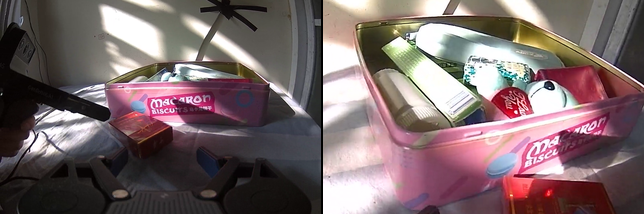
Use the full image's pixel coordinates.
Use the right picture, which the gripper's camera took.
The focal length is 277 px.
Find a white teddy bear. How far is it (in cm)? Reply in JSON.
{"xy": [546, 96], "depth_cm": 24.3}
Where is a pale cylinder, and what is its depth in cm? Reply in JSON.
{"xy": [402, 101], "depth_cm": 22.1}
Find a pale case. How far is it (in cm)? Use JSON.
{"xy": [472, 44], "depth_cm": 35.6}
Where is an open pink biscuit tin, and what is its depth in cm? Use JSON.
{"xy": [454, 164], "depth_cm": 19.1}
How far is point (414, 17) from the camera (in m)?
0.40
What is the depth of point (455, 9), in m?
0.43
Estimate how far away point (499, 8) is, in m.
0.48
